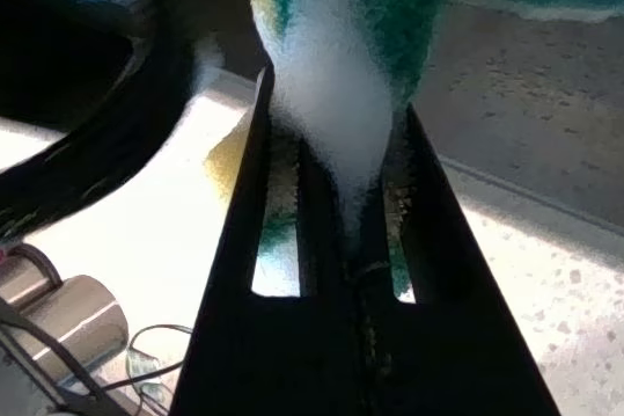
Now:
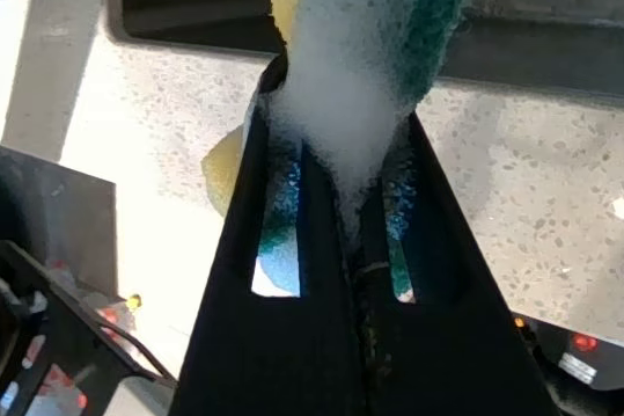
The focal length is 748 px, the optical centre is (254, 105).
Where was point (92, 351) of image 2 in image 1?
[0, 368]
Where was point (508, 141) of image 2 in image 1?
out of view
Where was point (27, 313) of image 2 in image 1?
out of view
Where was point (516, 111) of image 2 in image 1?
out of view
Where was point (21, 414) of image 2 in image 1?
out of view
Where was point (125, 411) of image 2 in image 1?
out of view
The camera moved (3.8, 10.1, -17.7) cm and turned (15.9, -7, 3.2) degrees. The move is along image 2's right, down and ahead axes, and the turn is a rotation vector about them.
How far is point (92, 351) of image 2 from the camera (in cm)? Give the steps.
In image 1: (0, 368)
Lens distortion: small
Without the rotation = (0, 368) rotated by (-15.9, 7, -3.2) degrees = (91, 633)
Disparity in y = 633 - 351 = 282 px
Pixels from centre = 633 - 105 = 528 px
Depth = (focal length · move down - pixels from centre · move ahead) / disparity = (748 · 10.1 - 528 · (-17.7)) / 282 = (7554.8 - (-9345.6)) / 282 = 16900.4 / 282 = 59.9 cm
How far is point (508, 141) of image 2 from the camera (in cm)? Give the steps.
In image 1: out of view, so can't triangulate
Estimated depth ≈ 33.4 cm
